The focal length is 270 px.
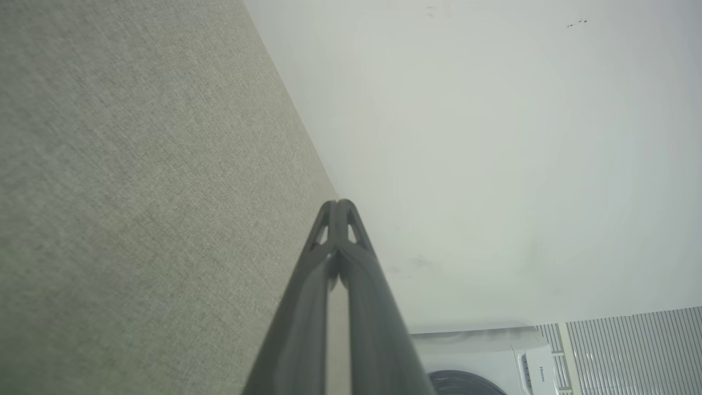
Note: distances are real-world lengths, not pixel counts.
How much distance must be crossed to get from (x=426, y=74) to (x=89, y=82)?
1.790 feet

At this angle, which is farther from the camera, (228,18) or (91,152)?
(228,18)

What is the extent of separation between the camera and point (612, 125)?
0.60 meters

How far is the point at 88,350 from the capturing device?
114mm

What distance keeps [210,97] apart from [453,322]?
1.23 metres

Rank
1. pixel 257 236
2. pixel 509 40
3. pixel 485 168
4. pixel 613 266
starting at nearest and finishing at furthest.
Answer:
pixel 257 236
pixel 509 40
pixel 485 168
pixel 613 266

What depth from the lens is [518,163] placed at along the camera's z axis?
668 millimetres

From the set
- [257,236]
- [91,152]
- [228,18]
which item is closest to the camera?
[91,152]

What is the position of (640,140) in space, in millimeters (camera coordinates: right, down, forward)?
(664, -108, 581)

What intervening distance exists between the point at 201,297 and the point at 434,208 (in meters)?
0.68

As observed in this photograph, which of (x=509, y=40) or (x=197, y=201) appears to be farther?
(x=509, y=40)

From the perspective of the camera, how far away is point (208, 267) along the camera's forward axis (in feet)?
0.59

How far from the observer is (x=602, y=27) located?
0.49 meters

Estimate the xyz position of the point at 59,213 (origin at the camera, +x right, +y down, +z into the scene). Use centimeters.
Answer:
(-12.9, 1.2, 11.3)

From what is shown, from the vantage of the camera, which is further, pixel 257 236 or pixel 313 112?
pixel 313 112

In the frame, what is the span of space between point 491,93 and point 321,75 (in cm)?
36.6

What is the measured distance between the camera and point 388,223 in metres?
0.81

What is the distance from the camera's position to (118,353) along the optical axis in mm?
124

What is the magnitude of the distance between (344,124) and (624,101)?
24.70 inches

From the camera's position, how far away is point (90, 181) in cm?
12.6

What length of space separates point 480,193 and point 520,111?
0.766ft

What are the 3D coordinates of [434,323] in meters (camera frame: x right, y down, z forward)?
(0.356, 0.580, 1.132)

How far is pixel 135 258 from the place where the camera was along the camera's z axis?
5.48 inches
